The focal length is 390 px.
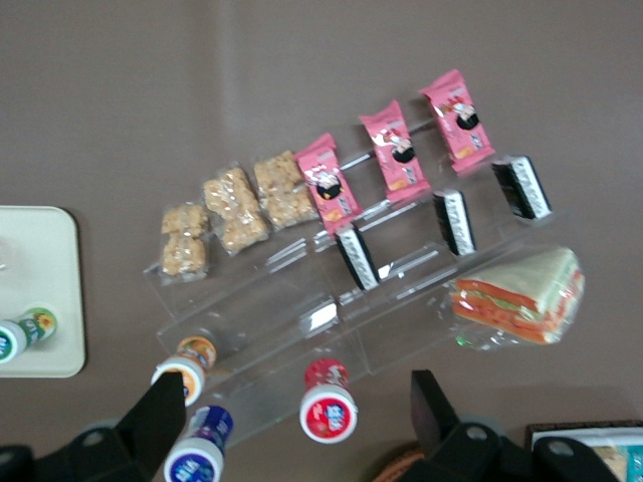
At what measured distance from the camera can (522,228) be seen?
57.9 cm

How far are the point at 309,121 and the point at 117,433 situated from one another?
51.7cm

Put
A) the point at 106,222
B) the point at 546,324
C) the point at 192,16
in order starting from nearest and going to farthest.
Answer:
the point at 546,324 < the point at 192,16 < the point at 106,222

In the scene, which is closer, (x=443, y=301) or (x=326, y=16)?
(x=326, y=16)

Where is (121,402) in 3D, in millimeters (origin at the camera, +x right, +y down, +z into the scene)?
(-329, 258, 616)

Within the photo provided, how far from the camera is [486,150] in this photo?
512 mm

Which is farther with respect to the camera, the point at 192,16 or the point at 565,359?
the point at 565,359

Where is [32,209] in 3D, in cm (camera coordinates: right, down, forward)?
(-43.8, -4.8, 57.2)

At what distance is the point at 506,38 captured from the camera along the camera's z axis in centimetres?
55.3

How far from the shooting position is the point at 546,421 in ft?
2.083

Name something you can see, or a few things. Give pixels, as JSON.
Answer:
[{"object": "clear display stand", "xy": [301, 302]}]

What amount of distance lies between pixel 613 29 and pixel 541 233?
1.010 ft

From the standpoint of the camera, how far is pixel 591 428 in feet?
2.065

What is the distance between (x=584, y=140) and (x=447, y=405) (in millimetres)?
613

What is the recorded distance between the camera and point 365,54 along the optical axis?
55.3cm

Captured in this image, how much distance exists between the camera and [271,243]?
23.08 inches

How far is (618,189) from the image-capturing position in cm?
58.4

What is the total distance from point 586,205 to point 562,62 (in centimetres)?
21.4
